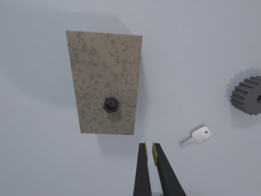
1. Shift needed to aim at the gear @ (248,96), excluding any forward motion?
right: 11.2 cm / up: 5.2 cm
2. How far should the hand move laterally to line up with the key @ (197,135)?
right: 7.8 cm
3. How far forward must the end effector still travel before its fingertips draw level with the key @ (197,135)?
3.6 cm
